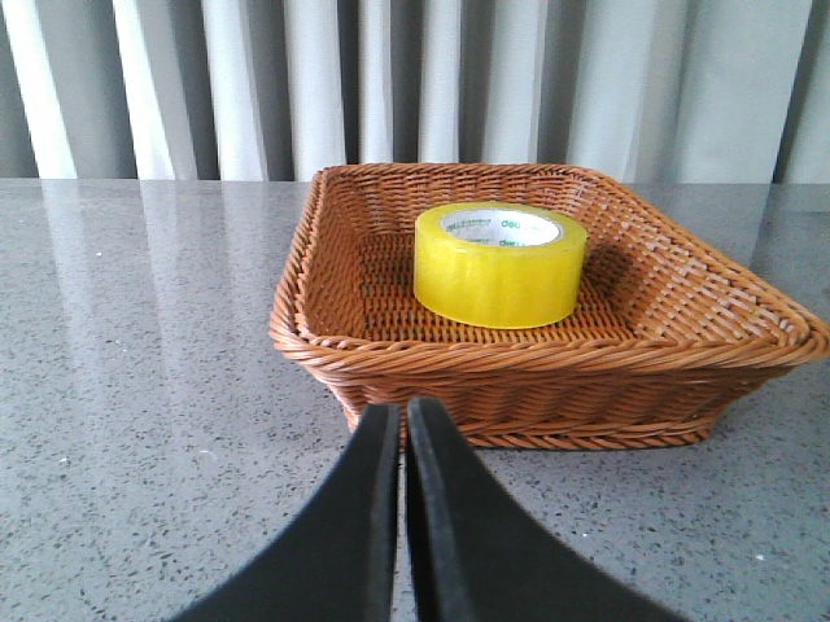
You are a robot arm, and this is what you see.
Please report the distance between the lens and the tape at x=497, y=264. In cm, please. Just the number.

37.4

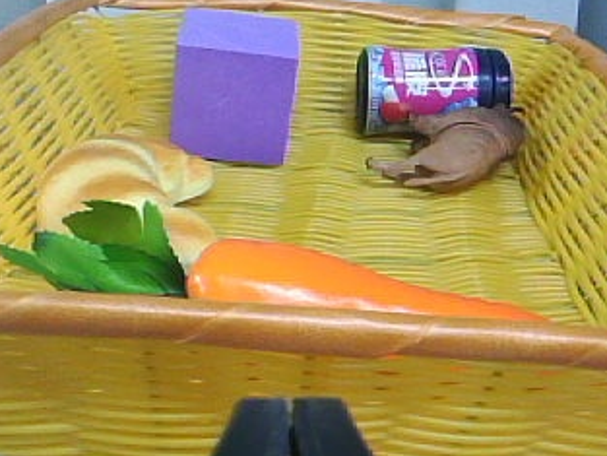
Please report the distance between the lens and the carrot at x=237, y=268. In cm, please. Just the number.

29.8

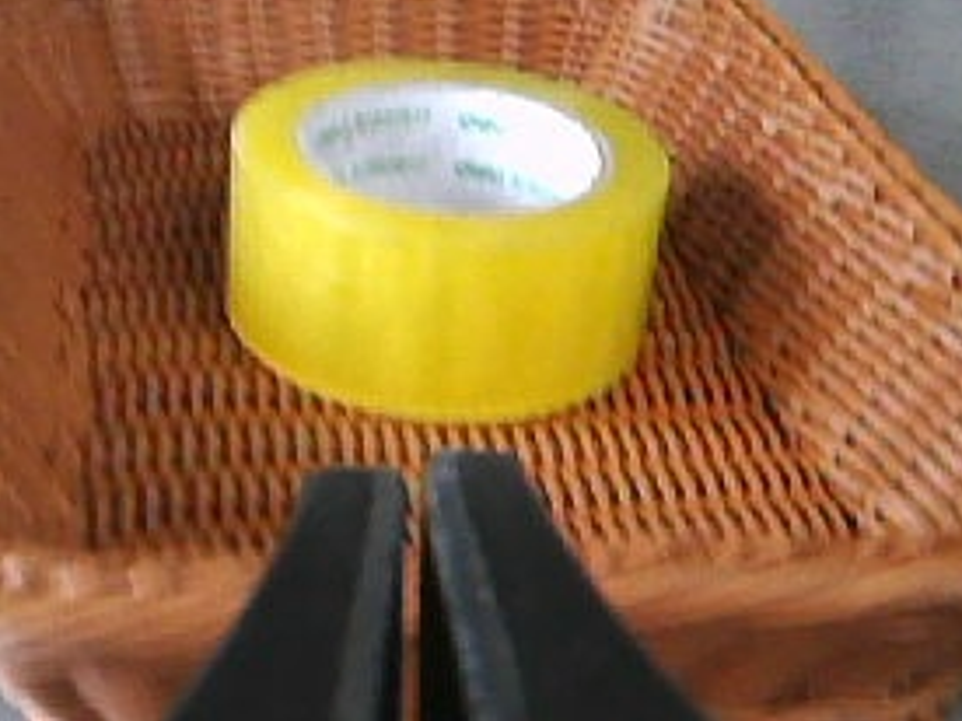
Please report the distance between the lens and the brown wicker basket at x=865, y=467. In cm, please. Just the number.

38.9

